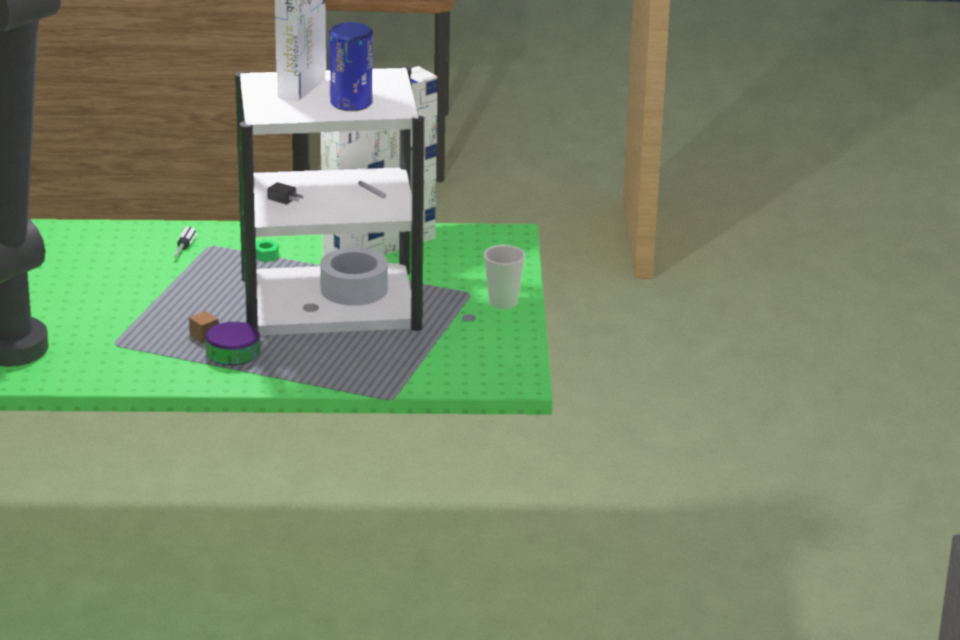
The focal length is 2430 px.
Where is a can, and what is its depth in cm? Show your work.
Pixel: (232, 343)
Edges: (205, 343), (260, 343)
Size in pixels = 260 - 205 = 55 px
Physical size ≈ 8.4 cm
Depth = focal length * physical size / size in pixels = 2430 * 8.4 / 55 = 371.1 cm
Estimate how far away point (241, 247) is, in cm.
394.7
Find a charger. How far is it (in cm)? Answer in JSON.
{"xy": [283, 193], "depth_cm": 378.6}
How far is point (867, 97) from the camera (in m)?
6.263
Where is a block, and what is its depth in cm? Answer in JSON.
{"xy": [201, 325], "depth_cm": 378.0}
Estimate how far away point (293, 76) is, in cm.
370.0
